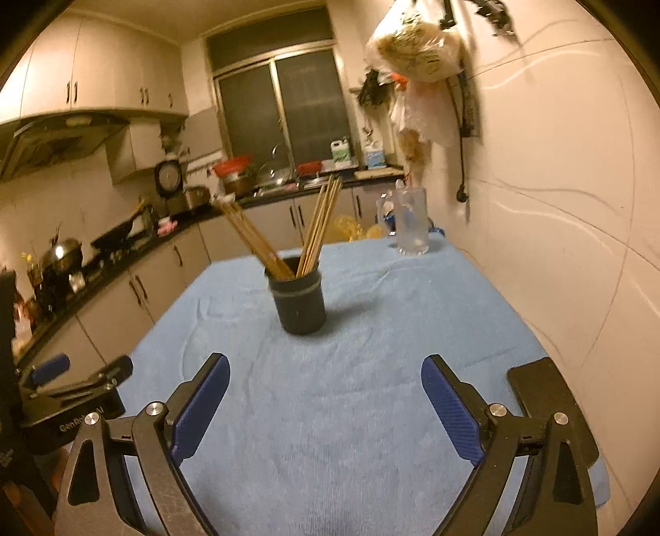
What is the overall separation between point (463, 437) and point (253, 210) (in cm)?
167.2

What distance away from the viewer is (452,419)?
0.08 metres

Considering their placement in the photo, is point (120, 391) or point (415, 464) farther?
point (120, 391)

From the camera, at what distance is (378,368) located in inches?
11.79

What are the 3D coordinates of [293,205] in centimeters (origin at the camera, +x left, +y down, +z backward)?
(20.3, -50.1, -153.6)

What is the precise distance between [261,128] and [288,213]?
0.97 meters

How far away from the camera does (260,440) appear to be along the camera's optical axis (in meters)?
0.23

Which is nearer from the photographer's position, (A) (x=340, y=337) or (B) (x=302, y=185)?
(A) (x=340, y=337)

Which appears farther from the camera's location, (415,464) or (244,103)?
(244,103)

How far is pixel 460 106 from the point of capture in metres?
0.51

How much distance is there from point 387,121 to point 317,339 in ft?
5.21

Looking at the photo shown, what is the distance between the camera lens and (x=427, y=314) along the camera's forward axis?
372 millimetres

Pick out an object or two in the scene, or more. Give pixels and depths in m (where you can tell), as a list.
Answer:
- dark round holder (298, 301): 0.353 m
- clear glass mug (411, 223)
- table (371, 351): 0.328 m

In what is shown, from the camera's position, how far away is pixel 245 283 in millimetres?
583

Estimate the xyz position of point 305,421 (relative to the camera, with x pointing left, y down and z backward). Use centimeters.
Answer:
(2.2, 14.9, -24.6)

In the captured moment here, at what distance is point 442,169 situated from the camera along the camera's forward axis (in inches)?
31.94

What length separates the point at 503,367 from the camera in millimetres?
244

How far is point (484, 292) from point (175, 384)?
0.54 m
